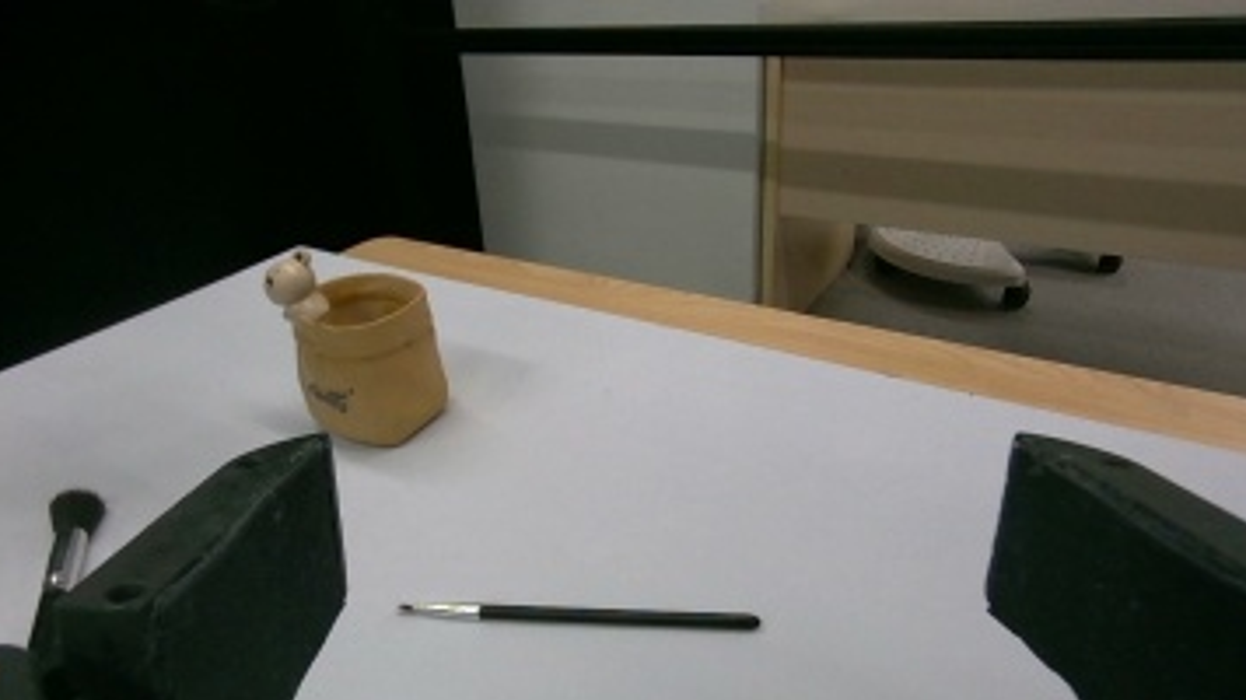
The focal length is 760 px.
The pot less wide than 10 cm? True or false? True
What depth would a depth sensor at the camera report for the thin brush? ~30.9 cm
